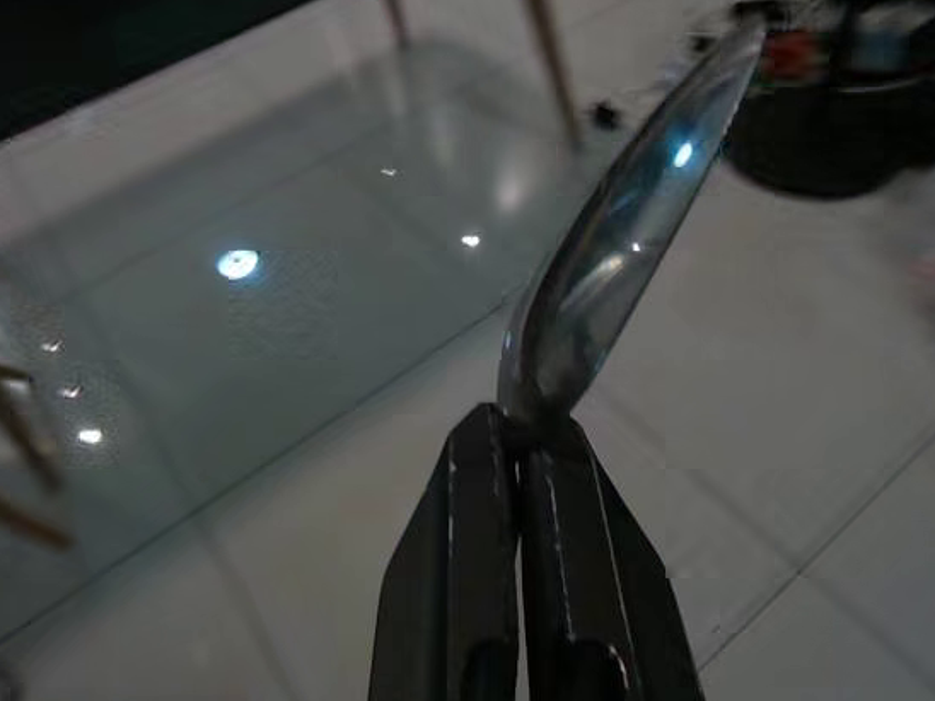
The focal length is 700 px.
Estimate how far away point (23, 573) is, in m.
0.937
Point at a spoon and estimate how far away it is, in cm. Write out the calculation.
Pixel: (628, 248)
Edge pixels: (590, 194), (671, 239)
Size in the image = √((671 − 590)² + (239 − 194)²) = 93 px
Real size ≈ 1.5 cm
Depth = focal length × real size / size in the image = 700 × 1.5 / 93 = 11.3 cm
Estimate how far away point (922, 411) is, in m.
0.881
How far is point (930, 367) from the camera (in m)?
0.915
